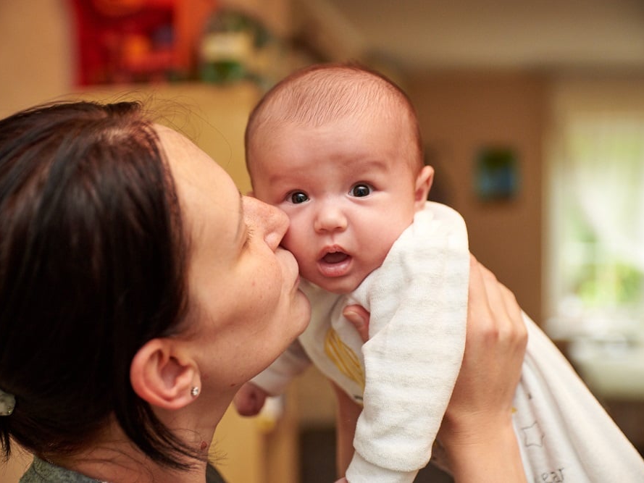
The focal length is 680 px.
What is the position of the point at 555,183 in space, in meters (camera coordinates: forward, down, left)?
(7.39, -0.63, -2.54)

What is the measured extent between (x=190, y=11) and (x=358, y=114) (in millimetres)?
1898

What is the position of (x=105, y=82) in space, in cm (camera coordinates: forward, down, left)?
(263, -62, 84)

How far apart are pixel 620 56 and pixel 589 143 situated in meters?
1.06

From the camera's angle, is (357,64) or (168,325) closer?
(168,325)

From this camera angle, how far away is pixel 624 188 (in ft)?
24.4

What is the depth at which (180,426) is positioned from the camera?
30.9 inches

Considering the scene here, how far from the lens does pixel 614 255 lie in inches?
295

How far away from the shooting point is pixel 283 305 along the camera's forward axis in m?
0.79

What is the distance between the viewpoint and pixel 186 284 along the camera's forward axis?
2.25ft

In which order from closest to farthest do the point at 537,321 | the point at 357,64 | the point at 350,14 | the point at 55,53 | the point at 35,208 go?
the point at 35,208
the point at 357,64
the point at 55,53
the point at 350,14
the point at 537,321

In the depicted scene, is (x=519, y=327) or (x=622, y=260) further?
(x=622, y=260)

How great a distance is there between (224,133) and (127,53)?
650 mm

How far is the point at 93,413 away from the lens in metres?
0.71

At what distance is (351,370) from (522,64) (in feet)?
21.9

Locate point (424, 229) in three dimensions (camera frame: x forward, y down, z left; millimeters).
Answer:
(888, -15, -134)

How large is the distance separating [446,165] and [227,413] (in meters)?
5.59

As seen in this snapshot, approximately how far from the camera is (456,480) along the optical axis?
880 millimetres

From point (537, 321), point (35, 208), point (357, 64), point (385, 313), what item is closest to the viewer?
point (35, 208)

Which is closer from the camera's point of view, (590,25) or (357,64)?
(357,64)

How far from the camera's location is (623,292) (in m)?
7.41

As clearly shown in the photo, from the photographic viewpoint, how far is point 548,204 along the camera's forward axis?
285 inches

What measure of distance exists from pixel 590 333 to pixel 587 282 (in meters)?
0.76
